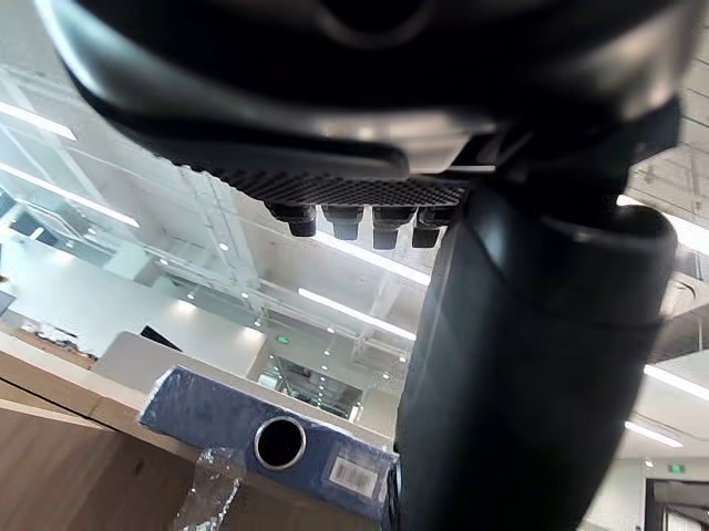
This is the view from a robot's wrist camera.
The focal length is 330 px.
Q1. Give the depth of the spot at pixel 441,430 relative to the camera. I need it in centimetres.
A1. Depth: 5.4 cm.

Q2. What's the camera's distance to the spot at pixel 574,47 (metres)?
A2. Roughly 0.038 m from the viewpoint.

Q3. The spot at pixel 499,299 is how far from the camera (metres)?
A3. Looks like 0.046 m.

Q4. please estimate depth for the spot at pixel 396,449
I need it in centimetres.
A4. About 8.7 cm.

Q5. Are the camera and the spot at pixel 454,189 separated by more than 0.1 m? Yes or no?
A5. no

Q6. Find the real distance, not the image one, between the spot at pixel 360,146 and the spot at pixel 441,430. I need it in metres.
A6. Approximately 0.047 m.

